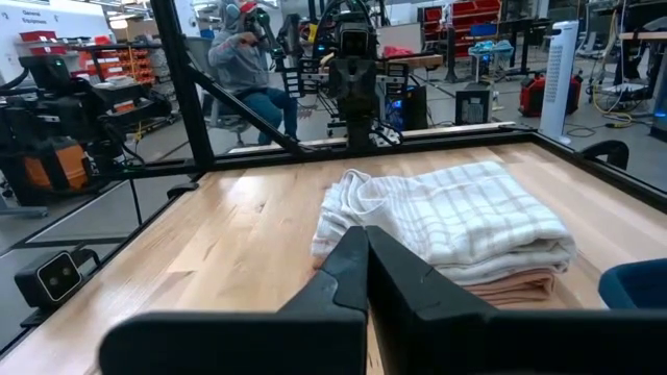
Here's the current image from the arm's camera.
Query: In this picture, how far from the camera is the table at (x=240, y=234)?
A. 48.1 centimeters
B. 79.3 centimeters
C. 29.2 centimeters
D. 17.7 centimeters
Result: A
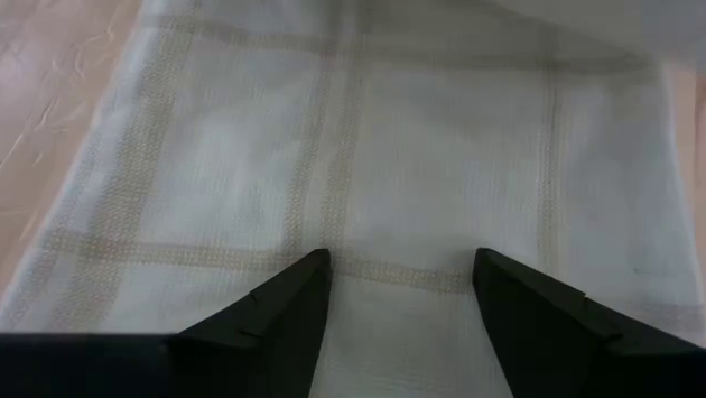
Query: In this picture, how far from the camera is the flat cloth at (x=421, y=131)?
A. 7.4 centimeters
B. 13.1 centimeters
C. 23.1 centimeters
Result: B
